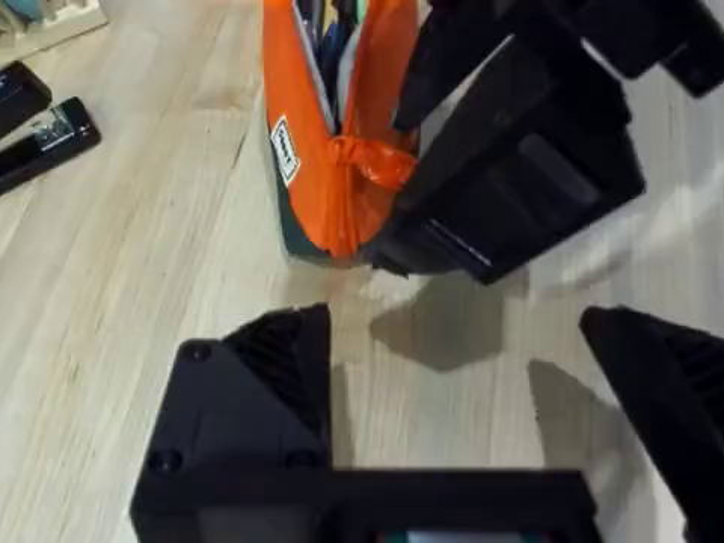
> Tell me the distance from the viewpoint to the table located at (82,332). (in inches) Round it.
13 inches
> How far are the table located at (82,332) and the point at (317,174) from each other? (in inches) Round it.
7 inches
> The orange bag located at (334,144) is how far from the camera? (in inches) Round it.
10 inches
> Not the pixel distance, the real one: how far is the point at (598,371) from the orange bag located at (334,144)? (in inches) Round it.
7 inches
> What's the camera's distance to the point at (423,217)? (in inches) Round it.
7 inches
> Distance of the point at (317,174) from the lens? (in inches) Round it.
11 inches
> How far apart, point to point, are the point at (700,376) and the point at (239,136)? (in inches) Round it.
12 inches
